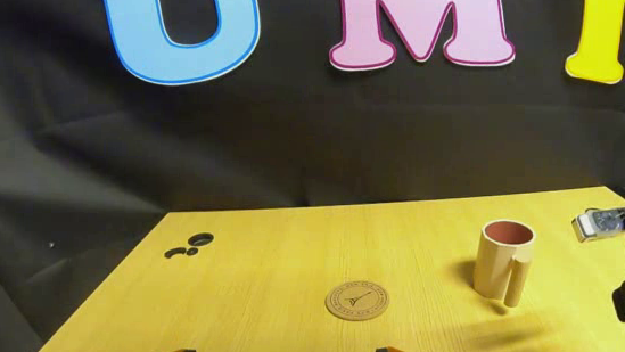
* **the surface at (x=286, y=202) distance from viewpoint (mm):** 787
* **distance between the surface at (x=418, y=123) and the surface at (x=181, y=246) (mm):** 528
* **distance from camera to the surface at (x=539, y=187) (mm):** 728
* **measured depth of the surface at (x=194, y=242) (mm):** 670
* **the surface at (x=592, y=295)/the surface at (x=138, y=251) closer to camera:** surface at (x=592, y=295)
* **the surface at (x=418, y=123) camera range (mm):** 678
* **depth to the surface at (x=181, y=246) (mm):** 653
